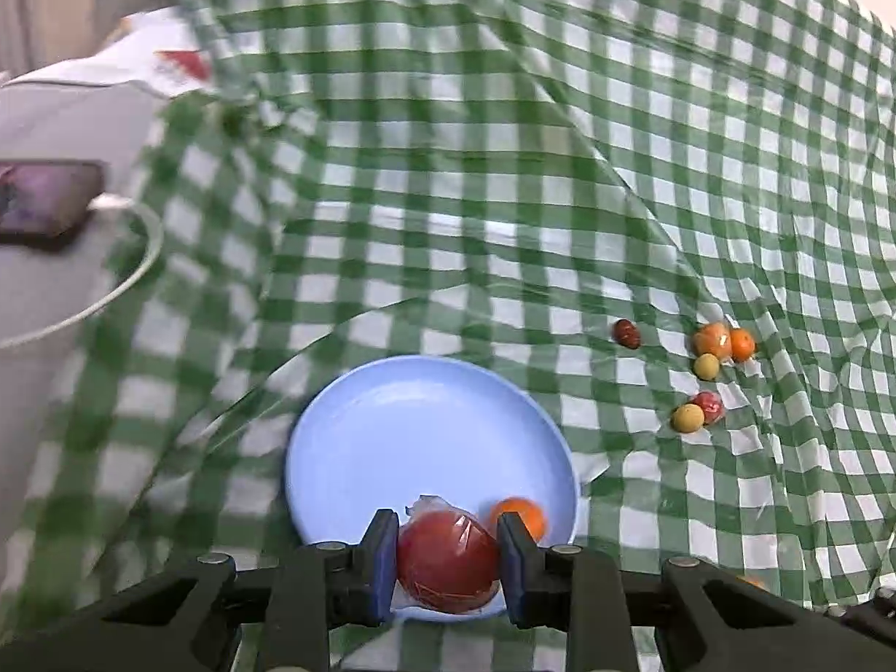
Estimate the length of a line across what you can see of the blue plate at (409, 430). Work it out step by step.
Real size ≈ 19.7 cm
Edges: (288, 448), (569, 451)
Size in the image = √((569 - 288)² + (451 - 448)²) = 281 px
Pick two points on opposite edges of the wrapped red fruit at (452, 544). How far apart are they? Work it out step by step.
Real size ≈ 2.6 cm
Edges: (438, 610), (460, 509)
Size in the image = √((460 - 438)² + (610 - 509)²) = 103 px
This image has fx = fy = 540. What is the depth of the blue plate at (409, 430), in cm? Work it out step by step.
Distance from the camera = focal length × real size / size in the image = 540 × 19.7 / 281 = 37.9 cm
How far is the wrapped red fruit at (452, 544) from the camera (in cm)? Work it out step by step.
Distance from the camera = focal length × real size / size in the image = 540 × 2.6 / 103 = 13.6 cm
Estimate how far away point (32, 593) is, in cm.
16.1
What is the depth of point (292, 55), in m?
0.504
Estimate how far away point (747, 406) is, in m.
0.479
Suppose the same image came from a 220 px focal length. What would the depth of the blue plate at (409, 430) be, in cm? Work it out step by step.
Distance from the camera = focal length × real size / size in the image = 220 × 19.7 / 281 = 15.4 cm
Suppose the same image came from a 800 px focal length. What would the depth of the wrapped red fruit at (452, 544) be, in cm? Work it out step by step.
Distance from the camera = focal length × real size / size in the image = 800 × 2.6 / 103 = 20.2 cm
